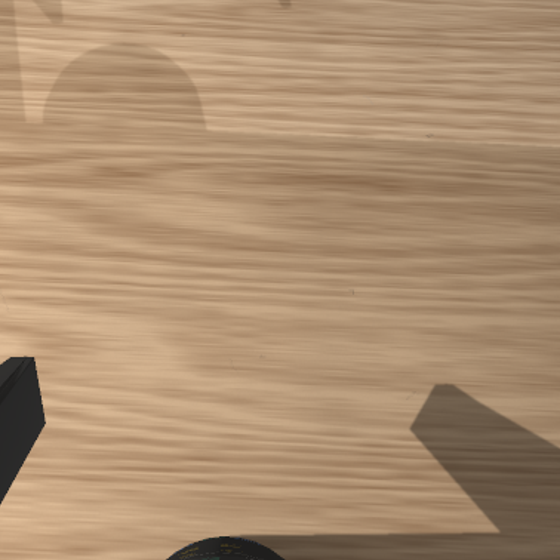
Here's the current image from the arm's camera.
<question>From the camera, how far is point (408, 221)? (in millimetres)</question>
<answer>Point (408, 221) appears at a camera distance of 259 millimeters.</answer>
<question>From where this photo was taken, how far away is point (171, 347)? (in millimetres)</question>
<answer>From where the picture was taken, point (171, 347) is about 230 millimeters away.</answer>
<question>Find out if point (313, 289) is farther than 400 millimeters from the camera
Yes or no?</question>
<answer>no</answer>
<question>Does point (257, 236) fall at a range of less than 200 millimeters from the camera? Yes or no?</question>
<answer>no</answer>
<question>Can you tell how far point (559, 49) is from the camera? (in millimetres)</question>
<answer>Point (559, 49) sits 302 millimeters from the camera.</answer>
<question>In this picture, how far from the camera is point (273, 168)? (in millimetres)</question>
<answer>Point (273, 168) appears at a camera distance of 264 millimeters.</answer>
